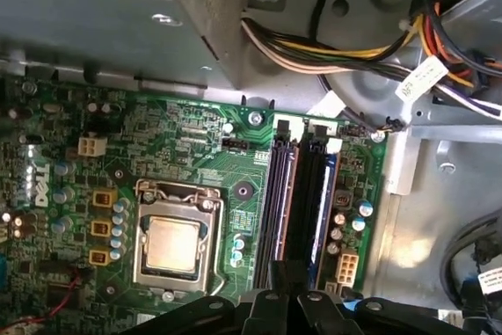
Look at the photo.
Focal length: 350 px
What's the minimum gripper opening that fits around the processor socket at [181, 214]? In inches, please. Digits only.
2.0
The motherboard — depth? In inches, please. Digits only.
8.2
Not the pixel distance, the real one: how far is the motherboard at [136, 204] from the processor socket at [181, 214]? In inches, please. Digits only.
1.1
